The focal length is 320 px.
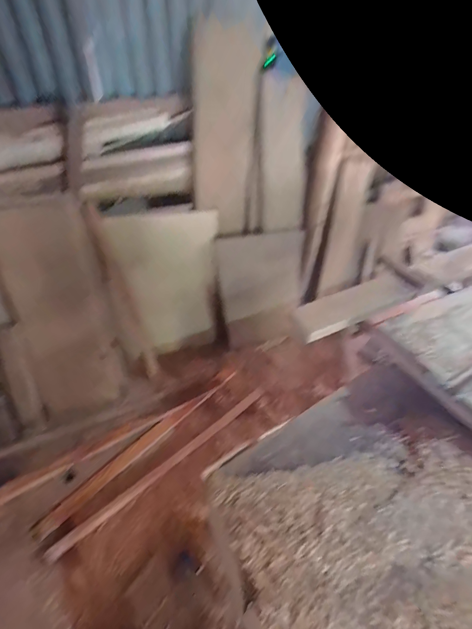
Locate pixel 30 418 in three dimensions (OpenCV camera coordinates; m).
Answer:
(-0.942, 0.480, 1.464)

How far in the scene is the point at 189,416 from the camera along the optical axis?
1.629 m

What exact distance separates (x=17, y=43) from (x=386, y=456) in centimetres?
170.2

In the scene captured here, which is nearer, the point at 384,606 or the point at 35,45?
the point at 384,606

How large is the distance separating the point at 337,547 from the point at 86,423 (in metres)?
1.205

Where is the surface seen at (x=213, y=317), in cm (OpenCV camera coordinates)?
(-13.2, 1.8, 191.5)

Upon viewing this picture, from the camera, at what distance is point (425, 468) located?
86.1cm

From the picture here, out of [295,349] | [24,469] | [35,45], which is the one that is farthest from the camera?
[295,349]

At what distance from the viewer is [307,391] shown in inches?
68.45

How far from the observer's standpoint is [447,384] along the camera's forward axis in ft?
2.879

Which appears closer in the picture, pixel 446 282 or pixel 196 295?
pixel 446 282

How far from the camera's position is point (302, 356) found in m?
1.881

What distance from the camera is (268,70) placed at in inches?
51.22

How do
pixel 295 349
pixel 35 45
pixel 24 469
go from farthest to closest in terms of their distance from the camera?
1. pixel 295 349
2. pixel 24 469
3. pixel 35 45

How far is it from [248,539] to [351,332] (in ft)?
3.970

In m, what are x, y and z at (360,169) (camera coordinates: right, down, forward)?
(0.710, -0.823, 1.811)

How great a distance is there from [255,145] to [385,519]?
1.484 meters

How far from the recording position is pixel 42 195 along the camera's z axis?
47.27 inches

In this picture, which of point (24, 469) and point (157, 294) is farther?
point (157, 294)

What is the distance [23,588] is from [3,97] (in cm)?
170.0

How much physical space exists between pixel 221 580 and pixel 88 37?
6.295 feet

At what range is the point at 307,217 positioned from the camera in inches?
67.48

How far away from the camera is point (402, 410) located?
98.3 cm
